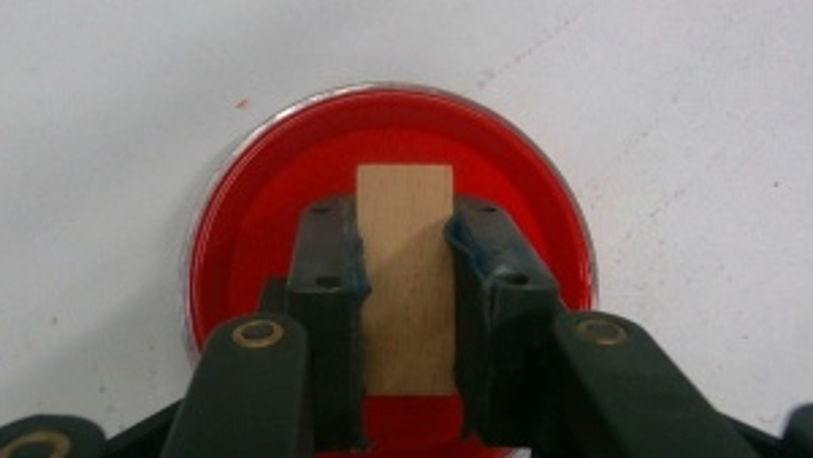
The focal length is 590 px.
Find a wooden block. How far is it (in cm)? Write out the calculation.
Location: (402, 191)
Opposite edges: (404, 165), (409, 393)
Size in the image = √((409 − 404)² + (393 − 165)²) = 228 px
Physical size ≈ 3.9 cm
Depth = focal length × physical size / size in the image = 590 × 3.9 / 228 = 10.1 cm
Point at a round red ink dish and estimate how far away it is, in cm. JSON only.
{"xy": [375, 123], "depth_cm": 11.5}
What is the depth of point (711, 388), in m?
0.13
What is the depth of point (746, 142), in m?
0.13
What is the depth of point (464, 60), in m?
0.13
